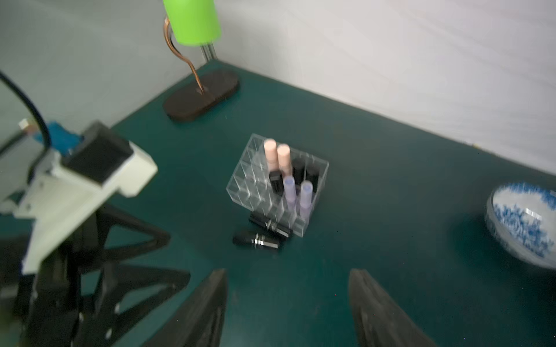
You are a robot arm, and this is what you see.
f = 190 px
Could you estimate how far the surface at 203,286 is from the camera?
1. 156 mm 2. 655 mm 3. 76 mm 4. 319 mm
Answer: 3.
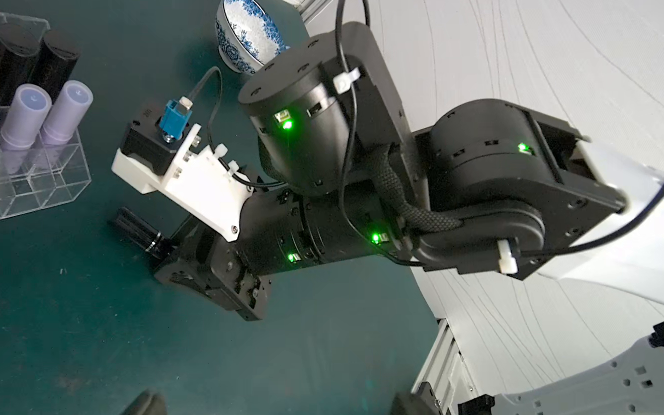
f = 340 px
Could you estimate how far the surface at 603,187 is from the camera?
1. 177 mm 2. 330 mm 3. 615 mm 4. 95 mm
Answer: 1.
